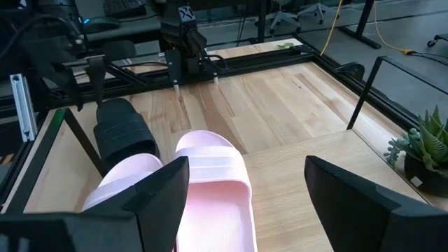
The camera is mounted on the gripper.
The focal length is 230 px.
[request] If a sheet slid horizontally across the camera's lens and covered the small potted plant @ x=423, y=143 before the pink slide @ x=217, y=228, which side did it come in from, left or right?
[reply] right
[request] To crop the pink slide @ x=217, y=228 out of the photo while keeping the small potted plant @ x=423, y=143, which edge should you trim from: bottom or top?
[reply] bottom
